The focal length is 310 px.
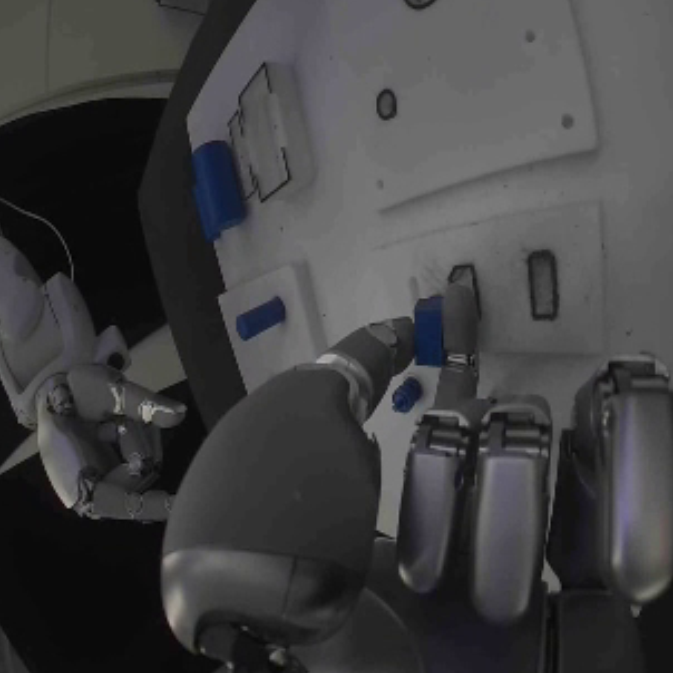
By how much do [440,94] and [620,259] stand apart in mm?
95

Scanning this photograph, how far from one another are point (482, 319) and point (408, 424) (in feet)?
0.28

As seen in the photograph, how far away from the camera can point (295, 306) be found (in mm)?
221

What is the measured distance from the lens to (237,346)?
312mm

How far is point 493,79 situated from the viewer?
3.72 inches

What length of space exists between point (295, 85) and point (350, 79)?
0.05 metres

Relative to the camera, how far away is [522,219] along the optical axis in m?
0.10

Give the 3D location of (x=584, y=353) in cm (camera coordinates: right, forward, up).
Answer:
(10.4, 9.9, -0.4)

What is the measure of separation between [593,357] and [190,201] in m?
0.41

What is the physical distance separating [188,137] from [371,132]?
284 millimetres

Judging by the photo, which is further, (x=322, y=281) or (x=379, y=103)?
(x=322, y=281)

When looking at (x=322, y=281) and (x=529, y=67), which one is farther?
(x=322, y=281)

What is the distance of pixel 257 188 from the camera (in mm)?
204

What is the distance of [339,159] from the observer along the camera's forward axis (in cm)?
17.0

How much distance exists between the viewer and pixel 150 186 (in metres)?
0.46

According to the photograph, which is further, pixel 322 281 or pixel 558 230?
pixel 322 281

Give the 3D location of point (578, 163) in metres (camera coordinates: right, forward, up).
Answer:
(0.092, 0.087, 0.058)

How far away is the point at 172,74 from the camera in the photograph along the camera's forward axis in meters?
0.95

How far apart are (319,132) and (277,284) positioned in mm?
94

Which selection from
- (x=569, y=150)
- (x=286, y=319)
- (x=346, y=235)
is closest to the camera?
(x=569, y=150)

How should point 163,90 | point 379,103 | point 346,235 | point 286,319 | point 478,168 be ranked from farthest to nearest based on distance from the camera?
1. point 163,90
2. point 286,319
3. point 346,235
4. point 379,103
5. point 478,168

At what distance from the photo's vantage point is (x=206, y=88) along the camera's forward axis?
253mm

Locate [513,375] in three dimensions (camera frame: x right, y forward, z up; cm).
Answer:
(8.8, 13.3, -1.5)
